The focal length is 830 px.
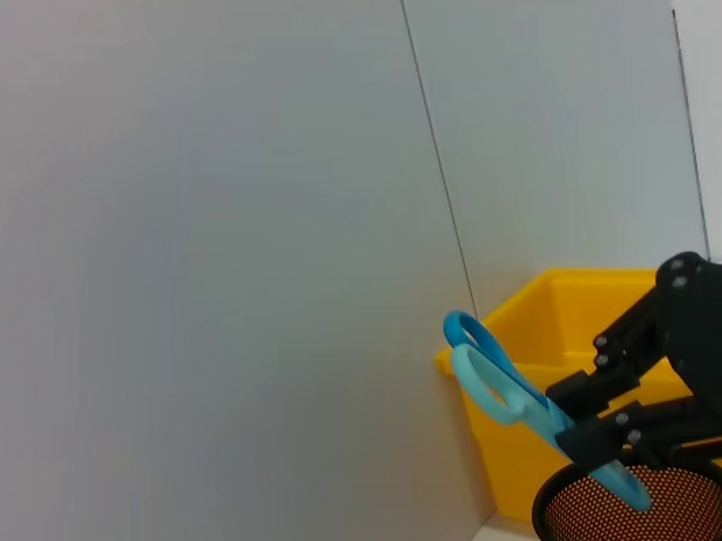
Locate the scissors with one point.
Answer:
(513, 396)

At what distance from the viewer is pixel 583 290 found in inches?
21.80

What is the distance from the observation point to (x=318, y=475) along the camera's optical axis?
412mm

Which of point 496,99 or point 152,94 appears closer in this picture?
point 152,94

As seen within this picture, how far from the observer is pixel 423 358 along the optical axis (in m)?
0.477

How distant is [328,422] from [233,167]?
0.452ft

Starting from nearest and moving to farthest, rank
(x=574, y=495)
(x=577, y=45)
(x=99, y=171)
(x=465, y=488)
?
(x=99, y=171), (x=574, y=495), (x=465, y=488), (x=577, y=45)

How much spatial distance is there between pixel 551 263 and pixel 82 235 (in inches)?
14.50

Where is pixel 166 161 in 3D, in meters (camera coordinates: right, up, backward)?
(-0.080, 0.045, -0.341)

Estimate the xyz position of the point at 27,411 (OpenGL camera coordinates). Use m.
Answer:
(-0.120, -0.051, -0.299)

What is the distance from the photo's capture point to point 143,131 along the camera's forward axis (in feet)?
1.091

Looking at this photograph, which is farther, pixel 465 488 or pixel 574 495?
pixel 465 488

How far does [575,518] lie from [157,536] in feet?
0.598

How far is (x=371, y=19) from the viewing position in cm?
43.8

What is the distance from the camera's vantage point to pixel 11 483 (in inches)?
11.61

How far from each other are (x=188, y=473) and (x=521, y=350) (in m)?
0.257

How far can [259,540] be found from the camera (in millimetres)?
382

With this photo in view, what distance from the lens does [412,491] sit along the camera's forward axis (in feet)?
1.540
